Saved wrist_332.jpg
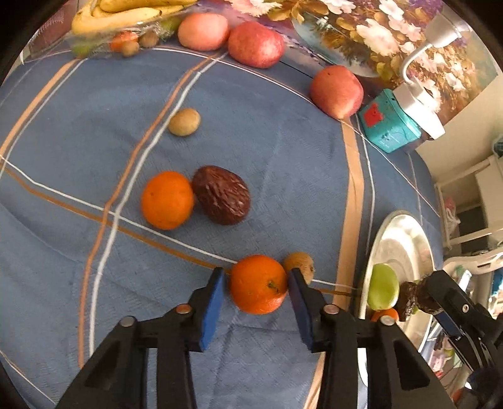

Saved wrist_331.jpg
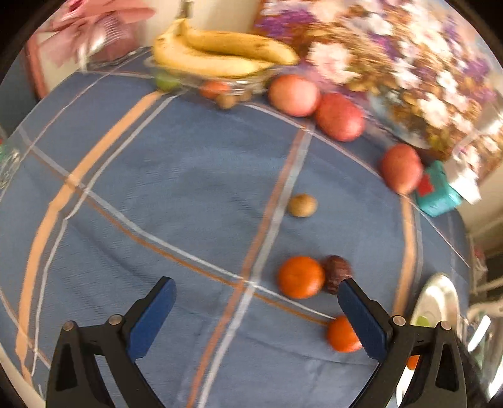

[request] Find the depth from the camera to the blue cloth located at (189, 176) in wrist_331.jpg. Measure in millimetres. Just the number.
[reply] 188
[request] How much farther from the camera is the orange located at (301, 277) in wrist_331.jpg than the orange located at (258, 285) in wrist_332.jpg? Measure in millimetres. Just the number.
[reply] 33
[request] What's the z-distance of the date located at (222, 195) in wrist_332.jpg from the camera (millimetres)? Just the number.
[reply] 111
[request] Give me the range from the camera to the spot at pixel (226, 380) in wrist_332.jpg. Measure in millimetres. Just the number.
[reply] 109
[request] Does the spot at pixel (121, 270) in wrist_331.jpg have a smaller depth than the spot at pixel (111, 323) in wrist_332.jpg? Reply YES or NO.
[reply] NO.
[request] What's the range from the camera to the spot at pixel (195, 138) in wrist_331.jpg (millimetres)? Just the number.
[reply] 211
